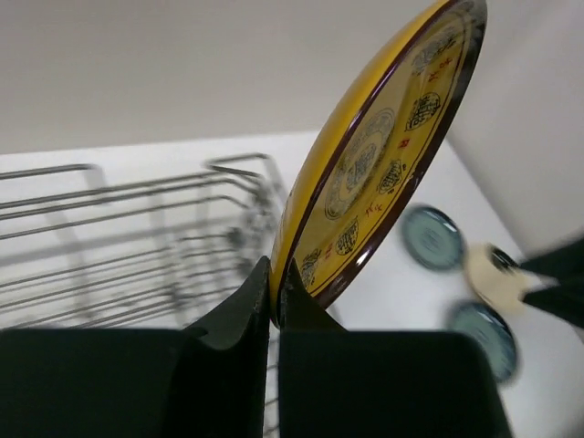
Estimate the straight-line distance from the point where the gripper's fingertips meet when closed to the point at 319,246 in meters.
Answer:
0.042

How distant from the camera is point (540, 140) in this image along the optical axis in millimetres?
759

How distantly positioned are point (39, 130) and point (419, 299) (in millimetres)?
672

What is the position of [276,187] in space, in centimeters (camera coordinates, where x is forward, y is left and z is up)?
(66.7, 3.0, 6.5)

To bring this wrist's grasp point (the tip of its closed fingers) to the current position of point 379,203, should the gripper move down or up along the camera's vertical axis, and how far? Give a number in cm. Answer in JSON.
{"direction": "up", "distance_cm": 2.8}

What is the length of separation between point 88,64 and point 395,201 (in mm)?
447

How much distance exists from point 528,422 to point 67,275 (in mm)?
763

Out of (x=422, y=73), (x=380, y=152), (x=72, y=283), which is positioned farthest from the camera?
(x=72, y=283)

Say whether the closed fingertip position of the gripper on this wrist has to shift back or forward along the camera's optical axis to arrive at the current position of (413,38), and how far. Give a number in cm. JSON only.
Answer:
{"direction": "back", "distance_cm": 4.8}

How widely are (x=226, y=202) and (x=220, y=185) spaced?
3.4cm

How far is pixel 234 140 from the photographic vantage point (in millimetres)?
689

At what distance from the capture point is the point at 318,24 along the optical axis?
0.534 m

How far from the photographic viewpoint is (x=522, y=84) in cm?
76.9

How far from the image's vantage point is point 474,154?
899 mm

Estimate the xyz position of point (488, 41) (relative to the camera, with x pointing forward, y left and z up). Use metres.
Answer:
(0.721, -0.400, 0.368)

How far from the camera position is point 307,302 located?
0.312 ft

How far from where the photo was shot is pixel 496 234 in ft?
2.667

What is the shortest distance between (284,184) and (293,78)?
0.188 meters

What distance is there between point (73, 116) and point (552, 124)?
2.904 ft

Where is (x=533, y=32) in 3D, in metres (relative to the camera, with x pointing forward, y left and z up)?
(0.725, -0.494, 0.388)

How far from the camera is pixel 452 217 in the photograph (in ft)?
2.592

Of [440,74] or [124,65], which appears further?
[124,65]

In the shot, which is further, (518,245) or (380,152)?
(518,245)

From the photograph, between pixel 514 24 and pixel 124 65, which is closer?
pixel 124 65

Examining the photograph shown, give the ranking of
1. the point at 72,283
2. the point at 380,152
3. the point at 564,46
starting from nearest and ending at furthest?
the point at 380,152 → the point at 72,283 → the point at 564,46

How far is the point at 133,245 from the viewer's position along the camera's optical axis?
0.526 metres

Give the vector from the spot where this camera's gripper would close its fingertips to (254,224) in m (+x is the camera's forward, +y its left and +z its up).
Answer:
(0.464, 0.059, 0.014)
